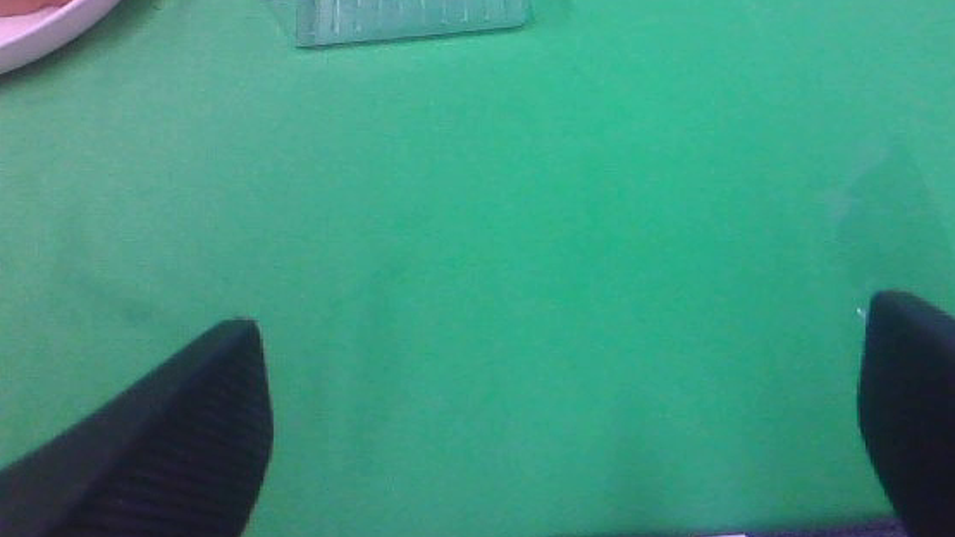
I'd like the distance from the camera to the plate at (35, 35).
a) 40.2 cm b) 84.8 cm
a) 40.2 cm
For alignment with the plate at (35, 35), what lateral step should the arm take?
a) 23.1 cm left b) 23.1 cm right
a) 23.1 cm left
